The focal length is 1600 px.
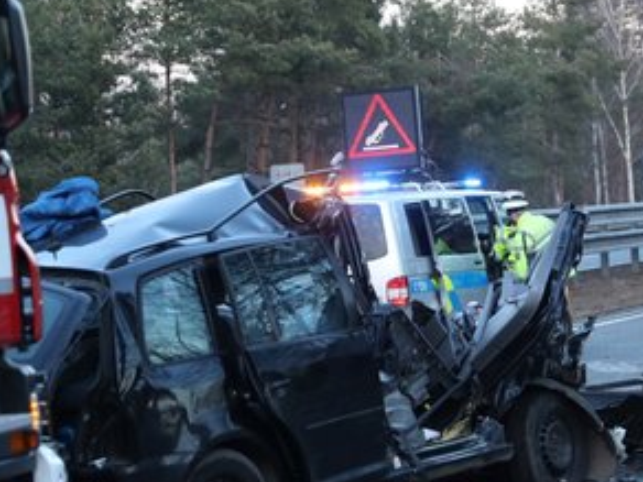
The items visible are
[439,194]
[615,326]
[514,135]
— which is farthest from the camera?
[514,135]

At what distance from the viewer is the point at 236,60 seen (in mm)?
42750

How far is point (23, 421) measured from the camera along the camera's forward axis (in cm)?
580

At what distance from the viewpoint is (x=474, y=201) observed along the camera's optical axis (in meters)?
16.0

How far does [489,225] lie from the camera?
53.0 feet

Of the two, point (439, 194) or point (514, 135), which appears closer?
point (439, 194)

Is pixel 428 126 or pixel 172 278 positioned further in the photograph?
pixel 428 126

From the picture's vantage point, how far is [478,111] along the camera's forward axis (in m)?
52.4

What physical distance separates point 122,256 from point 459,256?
27.5ft

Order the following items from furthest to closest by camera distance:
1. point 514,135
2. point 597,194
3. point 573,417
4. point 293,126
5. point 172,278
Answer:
point 597,194 > point 514,135 > point 293,126 > point 573,417 > point 172,278

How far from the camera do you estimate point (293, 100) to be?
4625 centimetres

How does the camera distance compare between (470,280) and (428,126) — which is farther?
(428,126)

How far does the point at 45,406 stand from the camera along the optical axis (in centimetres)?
641

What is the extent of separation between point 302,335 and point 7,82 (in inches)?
102

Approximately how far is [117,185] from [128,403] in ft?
107

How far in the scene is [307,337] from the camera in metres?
7.88

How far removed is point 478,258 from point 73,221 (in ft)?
27.0

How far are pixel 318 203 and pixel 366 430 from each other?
1229 millimetres

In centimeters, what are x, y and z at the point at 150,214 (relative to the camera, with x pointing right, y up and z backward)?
(-86, 13, -810)

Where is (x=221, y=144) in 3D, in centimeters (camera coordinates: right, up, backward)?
(-301, 292, -4832)

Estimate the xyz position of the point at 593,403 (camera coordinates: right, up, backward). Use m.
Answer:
(1.66, -0.99, -9.69)

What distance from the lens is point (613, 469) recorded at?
29.7 feet

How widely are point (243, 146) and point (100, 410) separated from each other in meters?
41.2
